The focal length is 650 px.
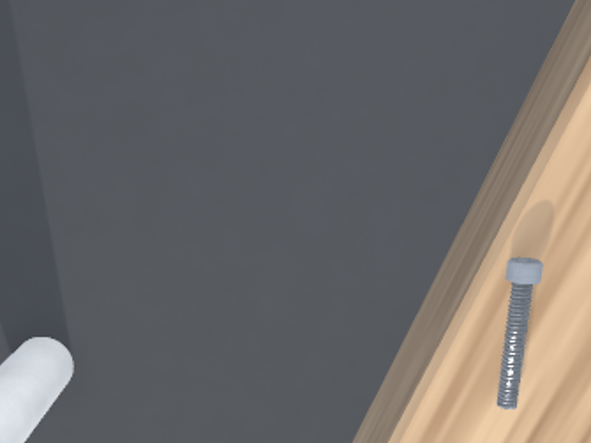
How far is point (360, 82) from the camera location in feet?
2.89

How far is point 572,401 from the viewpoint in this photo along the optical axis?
6.60 inches

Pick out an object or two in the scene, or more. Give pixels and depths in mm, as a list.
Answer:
- bolt (517, 327): 157 mm

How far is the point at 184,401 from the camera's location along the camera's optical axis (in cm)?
95.5

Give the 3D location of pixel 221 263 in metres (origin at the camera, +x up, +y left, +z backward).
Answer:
(-0.061, 0.106, -0.919)

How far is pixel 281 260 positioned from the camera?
920 millimetres

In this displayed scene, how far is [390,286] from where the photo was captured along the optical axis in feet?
3.06

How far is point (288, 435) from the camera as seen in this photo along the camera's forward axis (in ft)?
3.18

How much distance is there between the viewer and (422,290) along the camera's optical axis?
36.79 inches

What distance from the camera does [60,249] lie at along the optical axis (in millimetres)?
907
